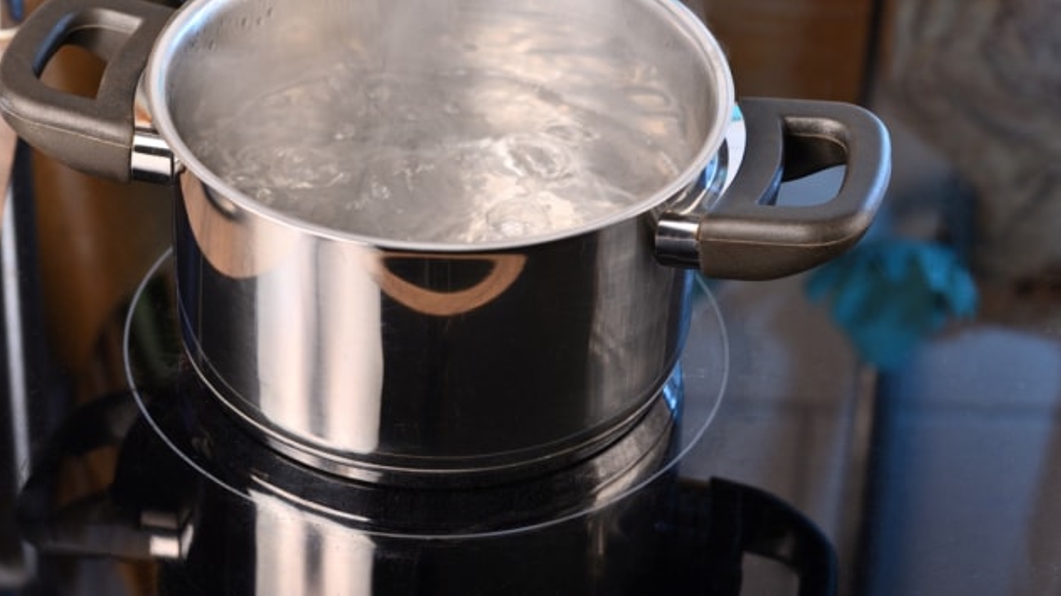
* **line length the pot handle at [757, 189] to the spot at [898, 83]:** 275 mm
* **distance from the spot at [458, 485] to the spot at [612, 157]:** 174 mm
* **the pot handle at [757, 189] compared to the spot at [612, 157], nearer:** The pot handle at [757, 189]
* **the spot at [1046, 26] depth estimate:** 1193 mm
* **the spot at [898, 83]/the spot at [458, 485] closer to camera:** The spot at [458, 485]
